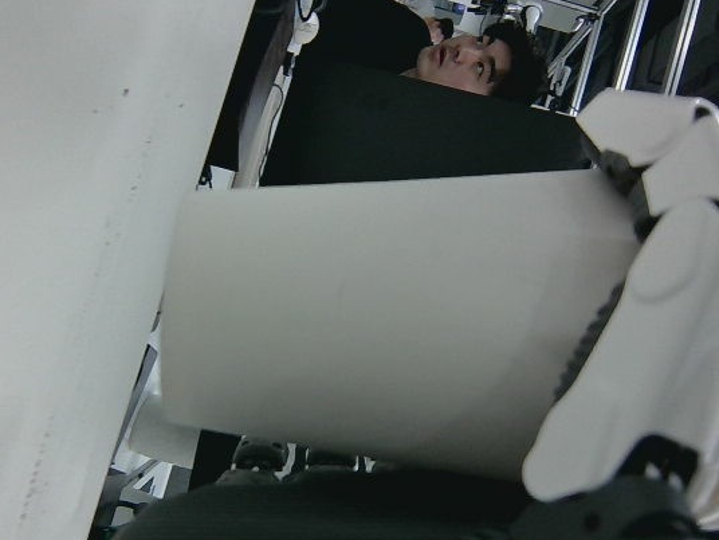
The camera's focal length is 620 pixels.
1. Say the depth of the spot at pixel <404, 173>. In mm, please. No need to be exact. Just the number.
662
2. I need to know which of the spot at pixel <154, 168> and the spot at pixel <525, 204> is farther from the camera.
spot at pixel <154, 168>
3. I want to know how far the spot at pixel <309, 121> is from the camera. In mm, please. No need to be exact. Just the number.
674
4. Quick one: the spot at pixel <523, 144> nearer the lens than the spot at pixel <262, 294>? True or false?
false
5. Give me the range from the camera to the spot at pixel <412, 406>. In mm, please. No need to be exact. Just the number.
125
